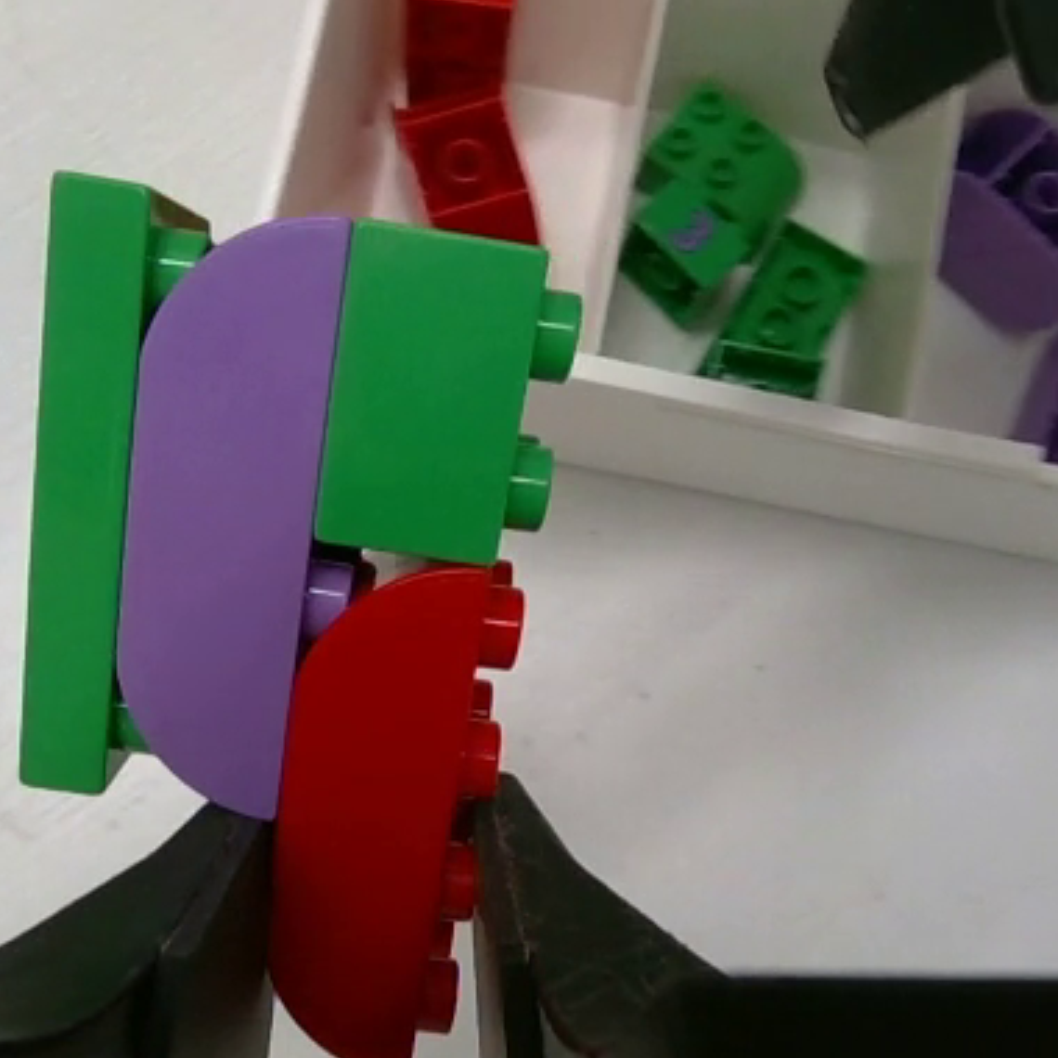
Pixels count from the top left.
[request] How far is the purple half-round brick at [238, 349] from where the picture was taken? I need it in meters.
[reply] about 0.11m
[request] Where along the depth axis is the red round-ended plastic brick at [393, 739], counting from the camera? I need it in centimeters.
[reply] about 12cm
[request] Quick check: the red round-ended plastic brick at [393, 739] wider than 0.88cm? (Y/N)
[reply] Y
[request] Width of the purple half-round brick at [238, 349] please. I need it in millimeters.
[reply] about 19mm
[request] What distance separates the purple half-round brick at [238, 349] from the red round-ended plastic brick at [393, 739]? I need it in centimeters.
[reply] about 4cm
